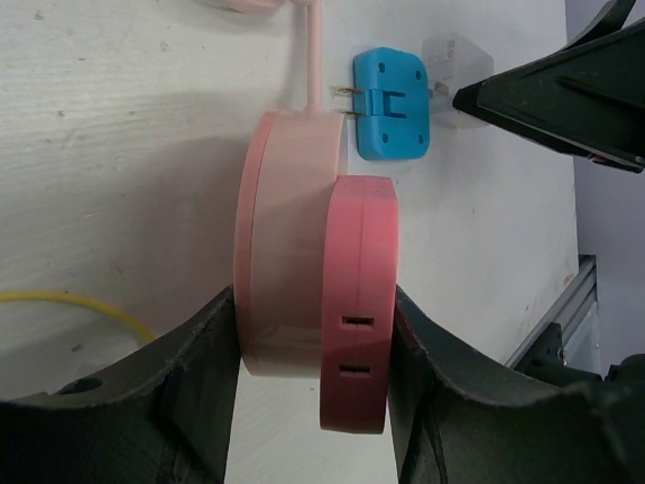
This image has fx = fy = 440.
[request] At a 3 cm opening, is the round pink socket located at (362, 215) narrow enough for the gripper fingers? (yes/no)
[reply] yes
[request] in the photo, does the round pink socket have to go down or up to get to the blue plug?
[reply] up
[request] i need to know: does the blue plug go farther from the camera or closer to the camera when it's moved to the round pink socket?
[reply] closer
